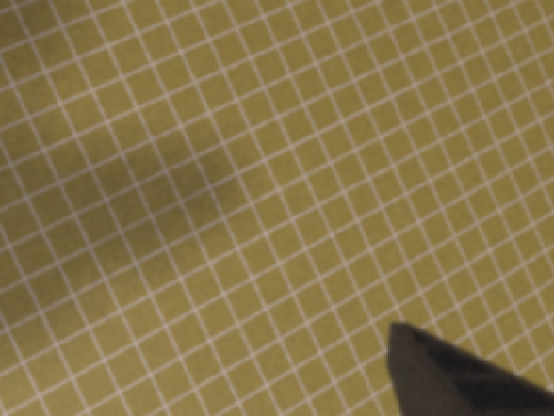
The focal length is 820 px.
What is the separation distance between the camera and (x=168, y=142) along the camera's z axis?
0.32m

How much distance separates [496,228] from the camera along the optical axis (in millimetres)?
387

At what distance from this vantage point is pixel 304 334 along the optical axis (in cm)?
34.2

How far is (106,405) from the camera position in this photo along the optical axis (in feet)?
1.00

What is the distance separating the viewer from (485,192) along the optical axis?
0.39 metres

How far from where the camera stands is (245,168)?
33.6 cm

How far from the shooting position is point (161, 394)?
315mm

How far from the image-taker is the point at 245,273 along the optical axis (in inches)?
13.11
